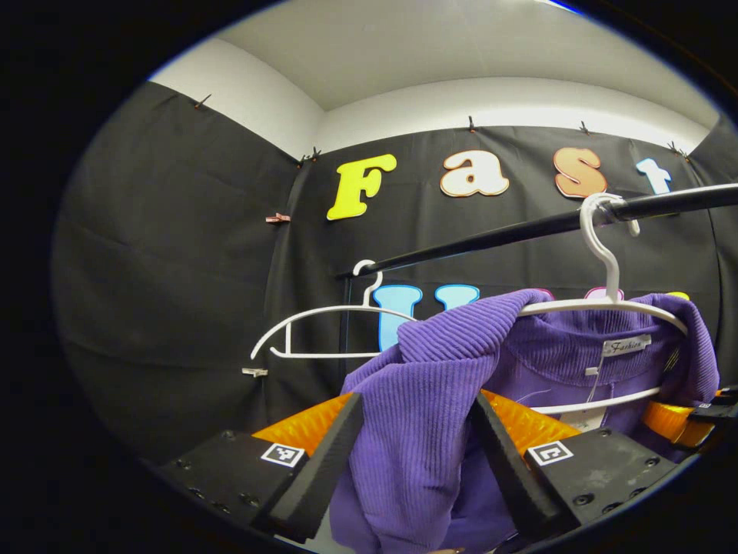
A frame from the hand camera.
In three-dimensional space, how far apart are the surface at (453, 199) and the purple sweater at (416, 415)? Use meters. 0.785
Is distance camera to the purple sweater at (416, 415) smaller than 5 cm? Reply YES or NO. NO
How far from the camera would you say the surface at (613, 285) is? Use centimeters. 10.5
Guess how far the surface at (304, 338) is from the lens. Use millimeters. 941
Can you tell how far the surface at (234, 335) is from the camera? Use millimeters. 875
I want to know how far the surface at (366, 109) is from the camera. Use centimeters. 126.8
